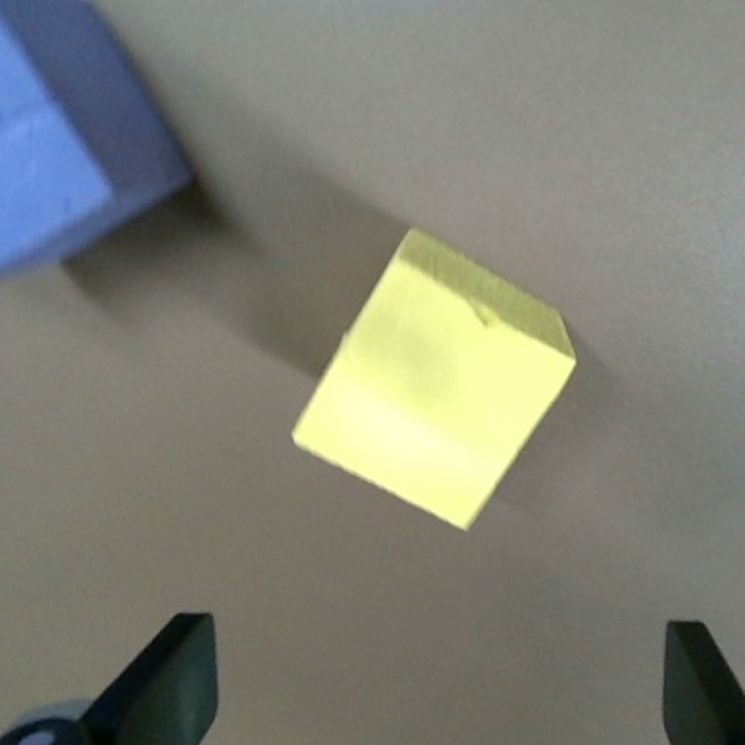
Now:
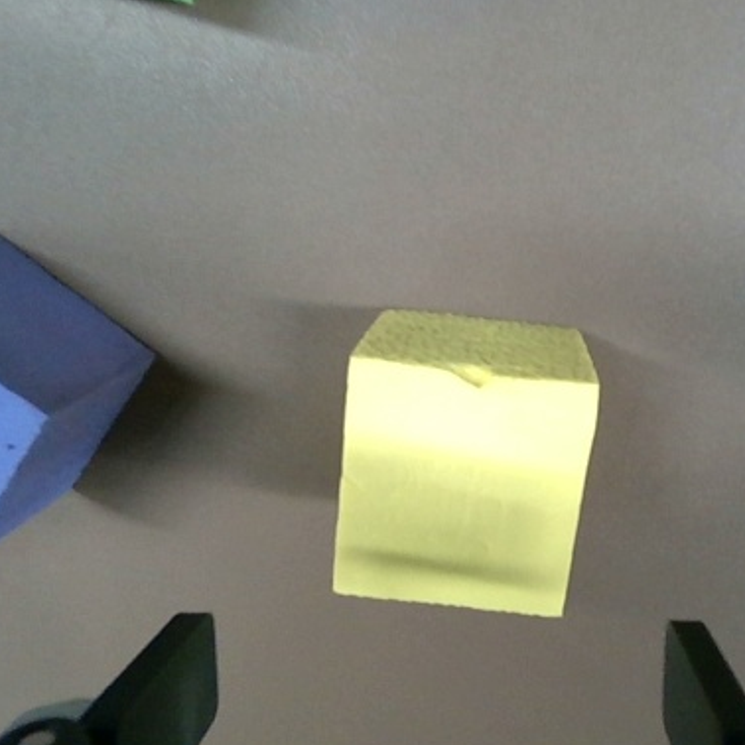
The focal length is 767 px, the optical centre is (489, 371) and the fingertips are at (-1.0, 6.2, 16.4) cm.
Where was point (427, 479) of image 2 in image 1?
[412, 379]
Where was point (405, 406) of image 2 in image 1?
[420, 316]
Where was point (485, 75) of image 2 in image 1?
[579, 76]
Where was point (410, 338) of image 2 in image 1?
[437, 261]
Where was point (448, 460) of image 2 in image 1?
[435, 371]
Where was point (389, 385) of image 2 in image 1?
[416, 293]
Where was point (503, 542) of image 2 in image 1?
[449, 452]
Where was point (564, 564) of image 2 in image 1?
[488, 487]
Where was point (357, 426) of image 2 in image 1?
[374, 315]
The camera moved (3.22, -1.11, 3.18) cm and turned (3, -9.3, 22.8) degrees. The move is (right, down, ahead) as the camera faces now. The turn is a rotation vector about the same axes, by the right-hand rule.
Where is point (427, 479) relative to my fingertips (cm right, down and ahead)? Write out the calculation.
In image 1: (412, 379)
Lens distortion: small
Corrected for the turn = (412, 379) rotated by (-3, 9.3, -22.8) degrees = (551, 423)
Disparity in x = 551 - 427 = 124 px
Pixels from centre = 551 - 489 = 62 px
Depth = (focal length * move right - pixels from centre * move ahead) / disparity = (767 * 3.22 - 62 * 3.18) / 124 = (2469.74 - 197.16) / 124 = 2272.58 / 124 = 18.3 cm
Right of the camera = (x - centre x) * depth / focal length = (427 - 489) * 18.3 / 767 = -1.5 cm
Down from the camera = (y - centre y) * depth / focal length = (479 - 371) * 18.3 / 767 = 2.6 cm
From the fingertips = (right, down, depth) - fingertips = (-1.5, 2.6, 18.3) - (-1.0, 6.2, 16.4) = (-0.5, -3.6, 1.9) cm
Between the fingers? no
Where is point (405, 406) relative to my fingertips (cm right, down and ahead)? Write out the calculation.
In image 1: (420, 316)
Lens distortion: small
Corrected for the turn = (420, 316) rotated by (-3, 9.3, -22.8) degrees = (534, 362)
Disparity in x = 534 - 405 = 129 px
Pixels from centre = 534 - 489 = 45 px
Depth = (focal length * move right - pixels from centre * move ahead) / disparity = (767 * 3.22 - 45 * 3.18) / 129 = (2469.74 - 143.1) / 129 = 2326.64 / 129 = 18.0 cm
Right of the camera = (x - centre x) * depth / focal length = (405 - 489) * 18.0 / 767 = -2.0 cm
Down from the camera = (y - centre y) * depth / focal length = (406 - 371) * 18.0 / 767 = 0.8 cm
From the fingertips = (right, down, depth) - fingertips = (-2.0, 0.8, 18.0) - (-1.0, 6.2, 16.4) = (-1.0, -5.4, 1.6) cm
Between the fingers? no
